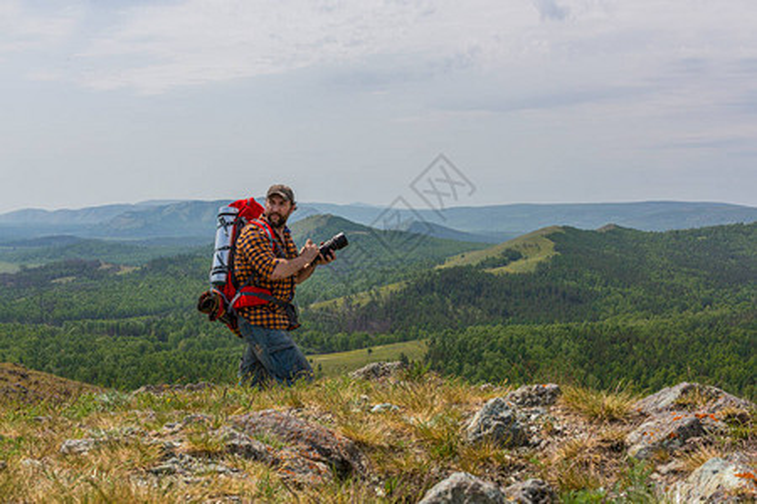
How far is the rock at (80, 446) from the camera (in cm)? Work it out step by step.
Opposite edges: (60, 447), (95, 445)
Real span ~ 36.7 cm
Span in pixels = sqrt((95 - 60)**2 + (447 - 445)**2) = 35 px
Focal length ~ 530 px
Depth = focal length * real span / span in pixels = 530 * 36.7 / 35 = 555.7 cm
